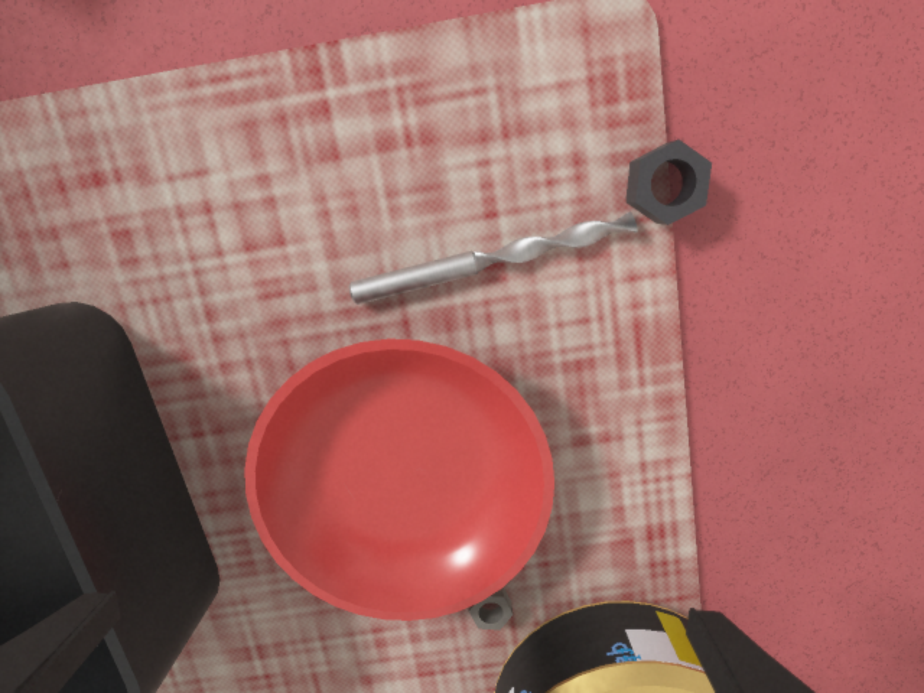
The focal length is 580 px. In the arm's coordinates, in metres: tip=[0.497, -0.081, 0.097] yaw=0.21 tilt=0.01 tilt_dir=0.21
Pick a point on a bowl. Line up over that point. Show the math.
Bowl: at (399, 480)
Where the gripper would land: (427, 439)
Gap right in the picture ≈ -0.008 m
Gap up in the picture ≈ -0.014 m
Picture right, in the arm's axes = (cos(yaw), sin(yaw)) = (cos(0.21), sin(0.21)) = (0.978, 0.208)
Picture up, in the arm's axes = (-sin(yaw), cos(yaw)) = (-0.208, 0.978)
Move = gap right · picture right + gap up · picture up = -0.008 · (0.978, 0.208) + (-0.014) · (-0.208, 0.978) = (-0.005, -0.015) m
Target = tip + move = (0.497, -0.081) + (-0.005, -0.015) = (0.492, -0.096) m
Distance to move = √((-0.005)² + (-0.015)²) = 0.016 m
Lined up before moving (within 0.02 m)? 0.016 < 0.02, so yes
